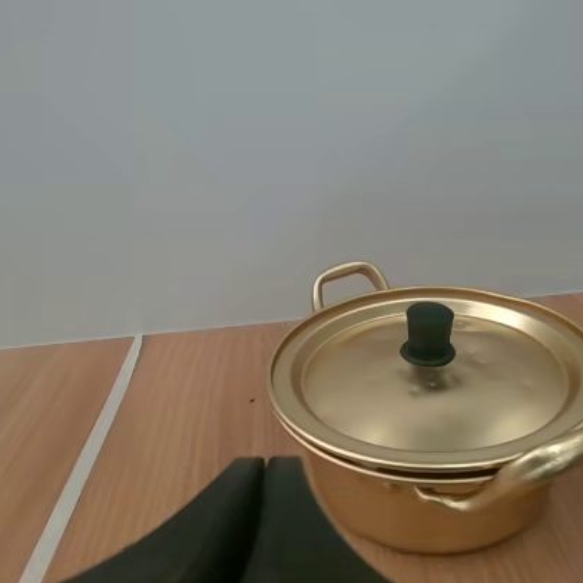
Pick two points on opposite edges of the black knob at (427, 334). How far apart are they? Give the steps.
Real size ≈ 3.1 cm
Opposite edges: (427, 302), (427, 365)
Apparent size = 365 − 302 = 63 px
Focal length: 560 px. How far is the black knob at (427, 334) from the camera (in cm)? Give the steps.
Depth = focal length × real size / apparent size = 560 × 3.1 / 63 = 27.6 cm
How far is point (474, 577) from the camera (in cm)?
25.8
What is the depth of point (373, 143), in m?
0.427
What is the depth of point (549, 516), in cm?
28.6
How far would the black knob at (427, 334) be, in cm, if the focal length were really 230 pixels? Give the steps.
Depth = focal length × real size / apparent size = 230 × 3.1 / 63 = 11.3 cm
